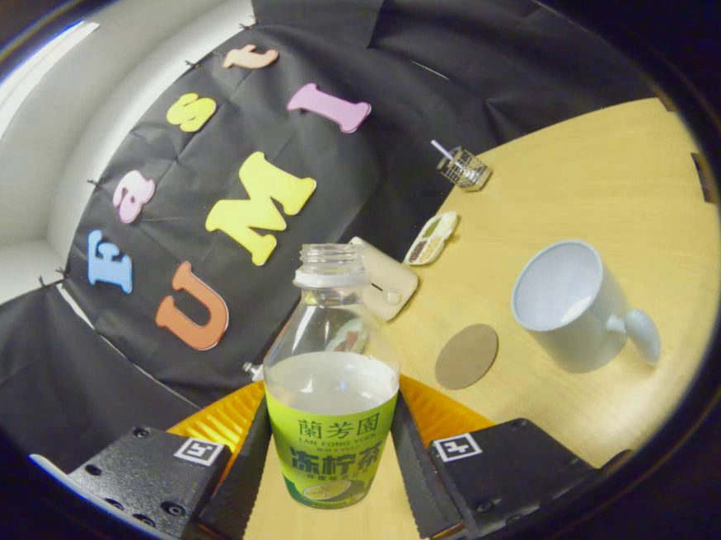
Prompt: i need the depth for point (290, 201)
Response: Roughly 788 mm.

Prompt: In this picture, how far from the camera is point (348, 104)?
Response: It's about 730 mm away.

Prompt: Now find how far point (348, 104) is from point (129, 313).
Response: Roughly 1291 mm in a straight line.

